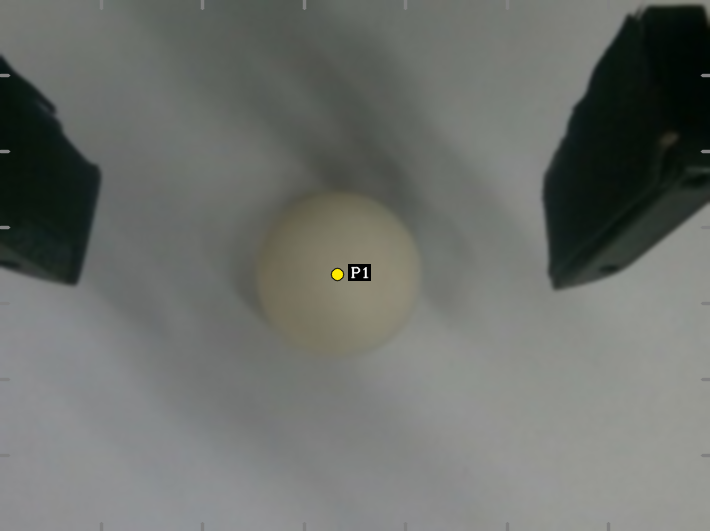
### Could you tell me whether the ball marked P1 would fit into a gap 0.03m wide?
No

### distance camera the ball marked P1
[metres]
0.117m

